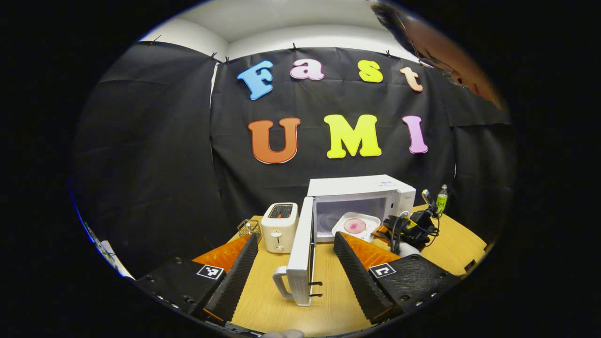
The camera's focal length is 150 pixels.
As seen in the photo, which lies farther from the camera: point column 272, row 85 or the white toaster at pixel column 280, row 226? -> point column 272, row 85
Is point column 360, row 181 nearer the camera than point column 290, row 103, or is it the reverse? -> point column 360, row 181
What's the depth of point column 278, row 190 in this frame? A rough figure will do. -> 83 cm
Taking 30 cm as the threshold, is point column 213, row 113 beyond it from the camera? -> yes
